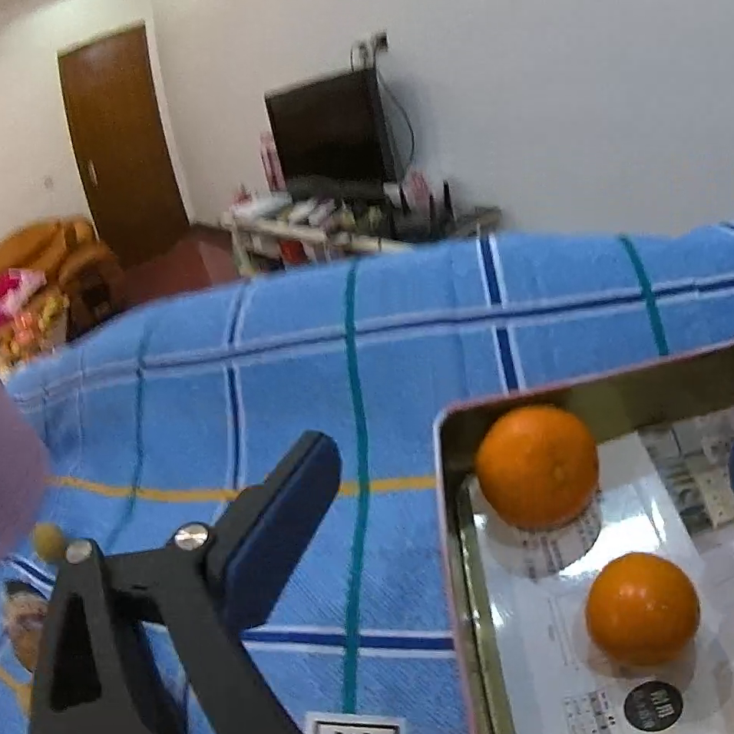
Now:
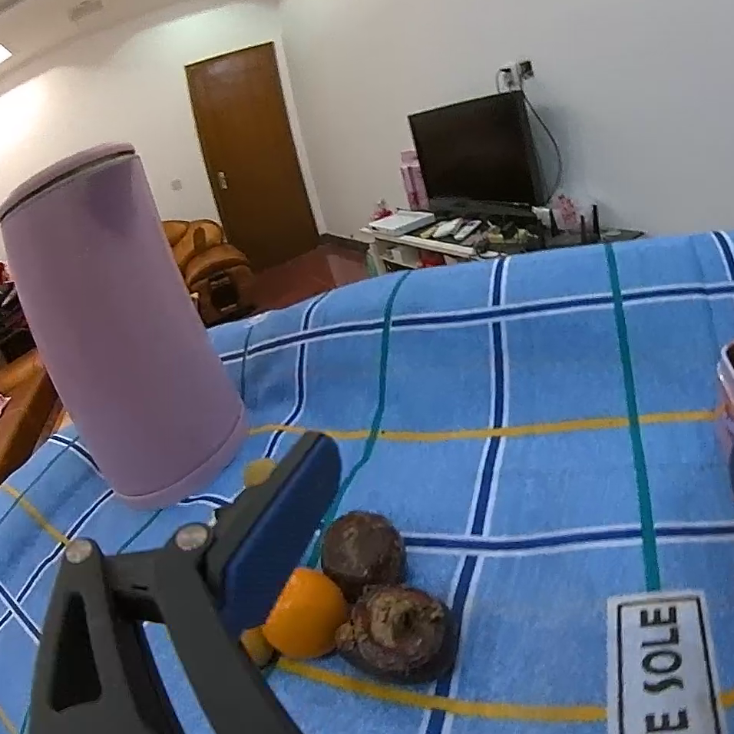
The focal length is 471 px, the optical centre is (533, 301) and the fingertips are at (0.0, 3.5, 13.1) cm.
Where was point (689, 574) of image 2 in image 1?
[389, 699]
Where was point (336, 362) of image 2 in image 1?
[102, 409]
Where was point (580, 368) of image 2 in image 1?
[315, 419]
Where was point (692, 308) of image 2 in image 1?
[438, 344]
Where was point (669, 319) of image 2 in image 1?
[410, 358]
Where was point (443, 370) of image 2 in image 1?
[188, 420]
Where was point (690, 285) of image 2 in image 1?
[438, 314]
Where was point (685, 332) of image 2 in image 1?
[429, 374]
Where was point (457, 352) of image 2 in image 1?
[198, 399]
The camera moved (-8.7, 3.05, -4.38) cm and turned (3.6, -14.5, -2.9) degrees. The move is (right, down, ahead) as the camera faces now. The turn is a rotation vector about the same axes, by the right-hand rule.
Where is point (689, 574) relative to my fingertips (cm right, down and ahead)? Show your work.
In image 1: (389, 699)
Lens distortion: too large to triangulate
Estimated depth ≈ 15.5 cm
Right of the camera ≈ 6.1 cm
Down from the camera ≈ 10.7 cm
Offset = (right, down, depth) − fingertips = (6.1, 10.7, 15.5) − (0.0, 3.5, 13.1) = (6.1, 7.2, 2.4) cm
Would closing now pinch that exact spot? no
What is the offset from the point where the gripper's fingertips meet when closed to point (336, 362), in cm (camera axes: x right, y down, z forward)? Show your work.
In image 1: (102, 409)
Lens distortion: too large to triangulate
Estimated depth ≈ 31.1 cm
Right of the camera ≈ -13.9 cm
Down from the camera ≈ 4.3 cm
Offset = (right, down, depth) − fingertips = (-13.9, 4.3, 31.1) − (0.0, 3.5, 13.1) = (-13.9, 0.8, 18.0) cm
Would closing now pinch that exact spot? no
